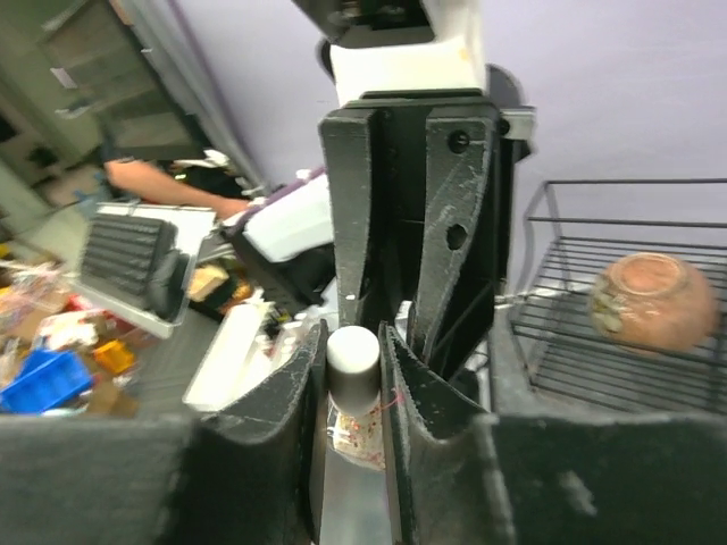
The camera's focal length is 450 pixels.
(1) Distance from camera: which is greater, the spot at (126,525) or the spot at (33,228)?
Solution: the spot at (33,228)
(2) What's the depth of the spot at (58,394) in this frame? No need to be exact.
Solution: about 215 cm
(3) ok so the spot at (32,216) and the spot at (393,89), which one is further away from the camera in this shot
Solution: the spot at (32,216)
(4) Depth reading at the spot at (247,140)? No need to be exact.
Solution: about 74 cm
(5) quick q: the spot at (705,112) under 120 cm from the cam? Answer yes or no.
Solution: yes
(6) The spot at (33,228) from the spot at (32,216), distance? No need to be exact.
Solution: about 14 cm
